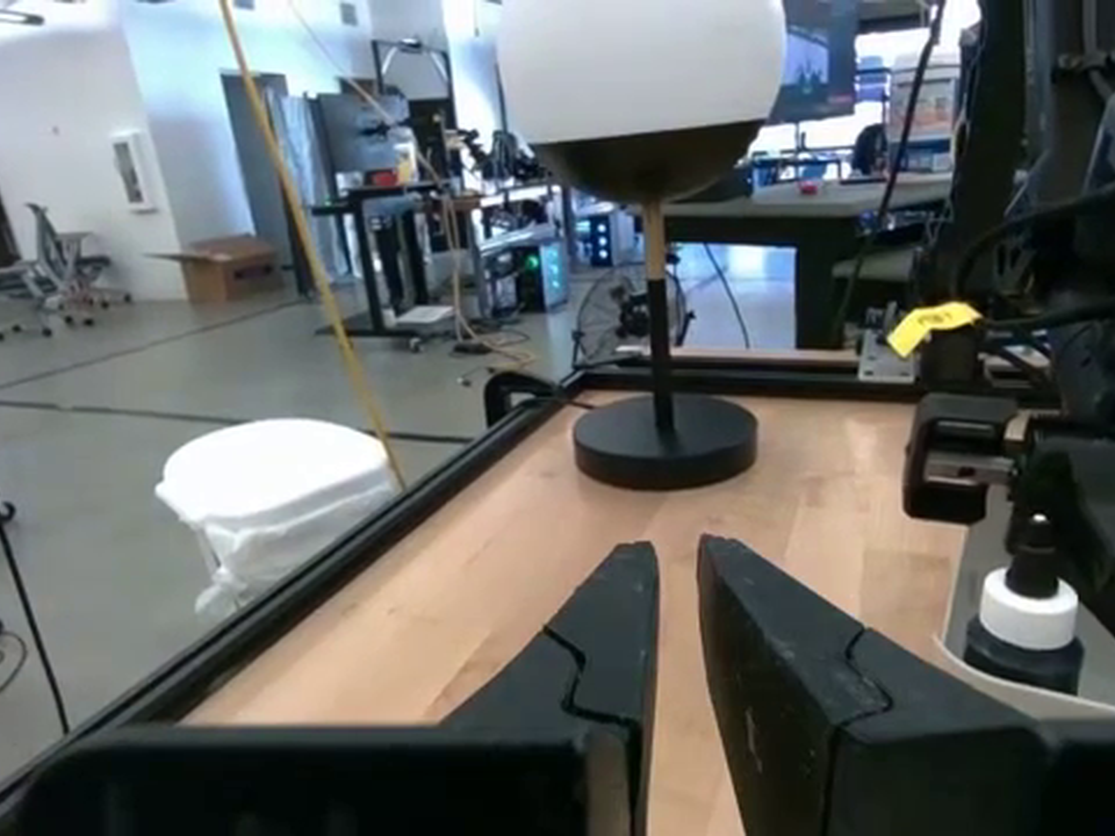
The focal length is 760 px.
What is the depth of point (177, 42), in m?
5.447
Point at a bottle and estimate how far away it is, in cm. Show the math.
Position in the image: (1025, 649)
Edge pixels: (1017, 680), (1050, 526)
Span in pixels = sqrt((1050 - 1017)**2 + (680 - 526)**2) = 157 px
Physical span ~ 5.7 cm
Depth = focal length * physical span / span in pixels = 760 * 5.7 / 157 = 27.6 cm
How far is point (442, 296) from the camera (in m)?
4.838
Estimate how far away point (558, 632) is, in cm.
7.5
